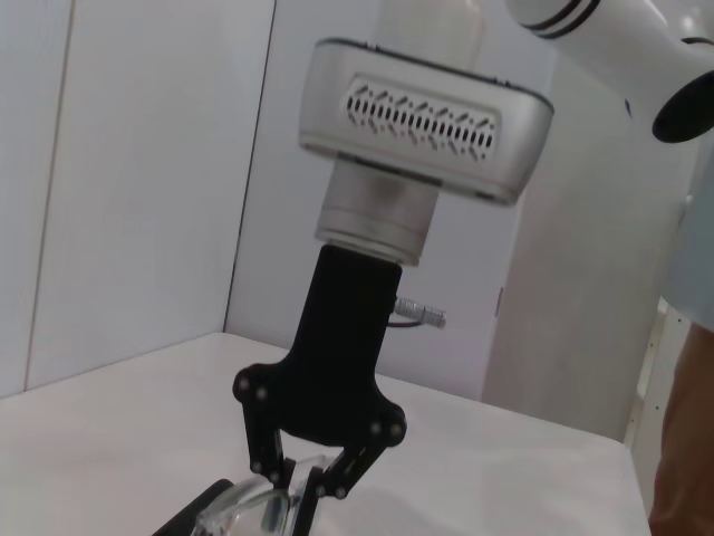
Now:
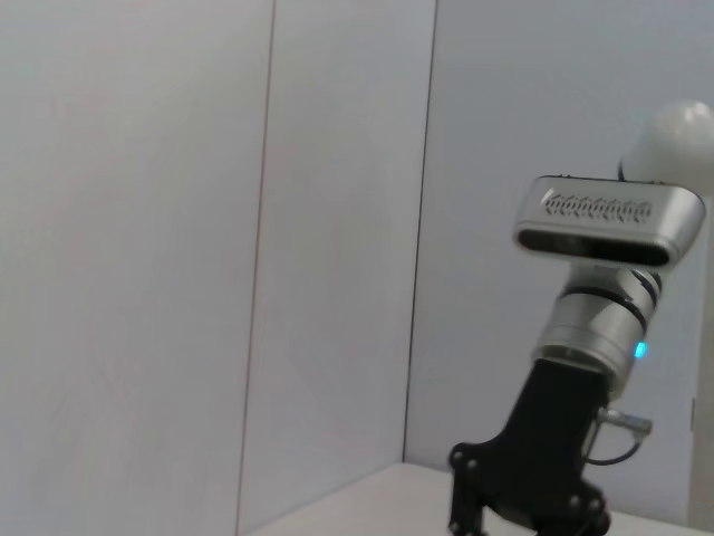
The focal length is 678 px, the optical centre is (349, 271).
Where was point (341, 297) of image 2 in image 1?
[168, 151]
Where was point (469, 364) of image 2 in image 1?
[300, 240]
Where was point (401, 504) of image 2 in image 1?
[214, 369]
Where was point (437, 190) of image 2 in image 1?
[287, 52]
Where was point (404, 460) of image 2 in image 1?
[224, 330]
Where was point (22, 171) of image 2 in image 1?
out of view
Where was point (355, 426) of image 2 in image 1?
[173, 290]
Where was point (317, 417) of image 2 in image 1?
[130, 276]
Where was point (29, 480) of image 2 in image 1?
out of view
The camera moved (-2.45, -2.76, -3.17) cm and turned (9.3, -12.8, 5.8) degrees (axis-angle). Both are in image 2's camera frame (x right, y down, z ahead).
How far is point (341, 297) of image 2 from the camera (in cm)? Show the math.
Same point in image 1: (168, 151)
Lens distortion: small
Without the rotation = (168, 151) rotated by (-9.3, 12.8, -5.8) degrees = (320, 275)
Parallax in y = 275 - 297 = -22 px
Pixels from centre = 275 - 271 = 4 px
Depth = (focal length × move down - pixels from centre × move ahead) / parallax = (678 × (-2.76) - 4 × (-3.17)) / (-22) = (-1871.28 - (-12.68)) / (-22) = -1858.6 / (-22) = 84.5 cm
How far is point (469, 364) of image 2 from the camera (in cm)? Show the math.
Same point in image 1: (300, 240)
Lens distortion: small
Without the rotation = (300, 240) rotated by (-9.3, 12.8, -5.8) degrees = (455, 348)
Parallax in y = 348 - 364 = -16 px
Pixels from centre = 348 - 271 = 77 px
Depth = (focal length × move down - pixels from centre × move ahead) / parallax = (678 × (-2.76) - 77 × (-3.17)) / (-16) = (-1871.28 - (-244.09)) / (-16) = -1627.19 / (-16) = 101.7 cm
